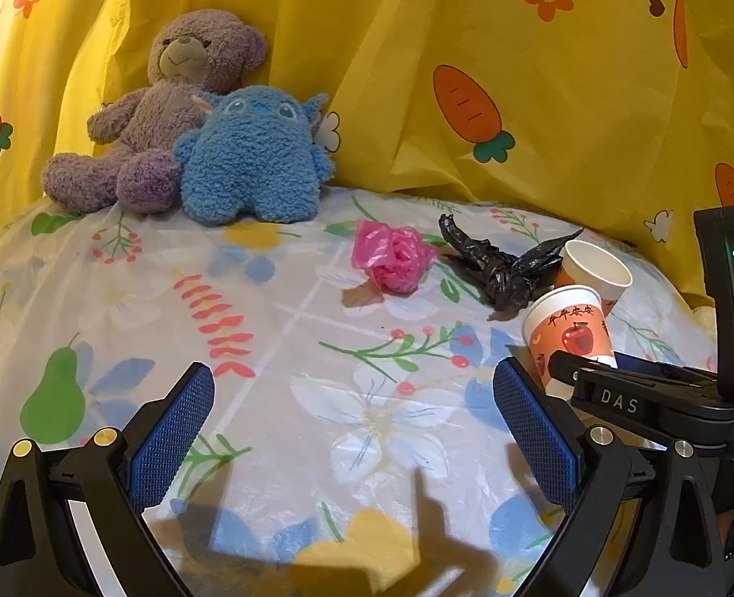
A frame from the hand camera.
point [442, 173] z distance from camera: 46 cm
point [157, 245] camera range: 31 cm
point [165, 84] camera distance: 38 cm
more distant: point [397, 89] or point [181, 365]: Point [397, 89]
point [399, 61] depth from viewpoint: 32 cm
straight-line distance point [536, 225] to point [397, 89]: 27 cm
